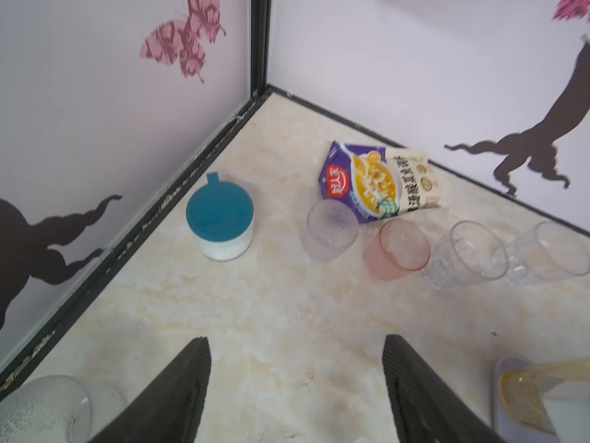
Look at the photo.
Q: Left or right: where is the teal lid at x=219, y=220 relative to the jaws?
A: Left
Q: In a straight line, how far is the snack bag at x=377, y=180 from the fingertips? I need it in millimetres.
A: 432 millimetres
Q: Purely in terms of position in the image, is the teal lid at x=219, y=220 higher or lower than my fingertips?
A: Higher
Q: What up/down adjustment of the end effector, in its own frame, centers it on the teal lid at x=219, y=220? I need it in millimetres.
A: 63 millimetres down
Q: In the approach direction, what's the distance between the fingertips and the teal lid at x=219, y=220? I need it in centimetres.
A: 21.4 centimetres
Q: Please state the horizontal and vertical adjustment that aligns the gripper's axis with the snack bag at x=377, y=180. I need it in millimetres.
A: 166 millimetres right; 79 millimetres down
